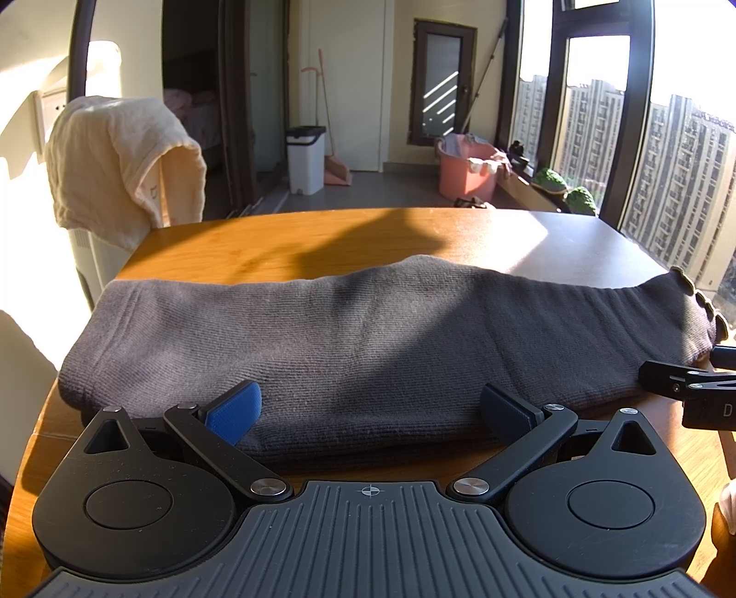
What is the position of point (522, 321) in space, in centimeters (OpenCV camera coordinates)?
(9.8, 1.1, 20.7)

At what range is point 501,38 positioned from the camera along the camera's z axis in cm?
174.1

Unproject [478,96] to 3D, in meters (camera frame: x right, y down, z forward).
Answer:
(0.764, -1.468, 2.031)

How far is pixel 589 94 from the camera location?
1180mm

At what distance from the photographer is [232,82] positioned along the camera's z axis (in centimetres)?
120.9

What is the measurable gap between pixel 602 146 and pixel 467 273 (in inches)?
60.94

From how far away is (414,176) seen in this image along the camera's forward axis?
2264mm

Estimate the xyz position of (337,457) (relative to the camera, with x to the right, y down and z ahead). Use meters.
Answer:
(-0.014, 0.065, 0.137)

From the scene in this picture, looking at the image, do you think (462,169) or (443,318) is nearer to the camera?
(443,318)

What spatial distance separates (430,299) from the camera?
214 millimetres

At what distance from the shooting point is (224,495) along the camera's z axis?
0.056 metres

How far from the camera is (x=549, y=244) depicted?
329mm

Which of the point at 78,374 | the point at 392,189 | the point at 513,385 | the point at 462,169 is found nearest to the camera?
the point at 78,374

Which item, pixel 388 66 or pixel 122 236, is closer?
pixel 122 236

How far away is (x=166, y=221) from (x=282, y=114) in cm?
206.9

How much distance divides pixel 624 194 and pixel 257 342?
1422 mm

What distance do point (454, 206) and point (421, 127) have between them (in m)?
0.890

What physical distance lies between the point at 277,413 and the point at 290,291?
87 mm

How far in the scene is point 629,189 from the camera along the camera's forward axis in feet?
3.290

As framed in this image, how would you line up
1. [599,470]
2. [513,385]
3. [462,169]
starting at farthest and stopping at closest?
[462,169], [513,385], [599,470]

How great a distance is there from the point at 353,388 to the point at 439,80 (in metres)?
2.476

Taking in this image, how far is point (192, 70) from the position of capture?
1.320 metres
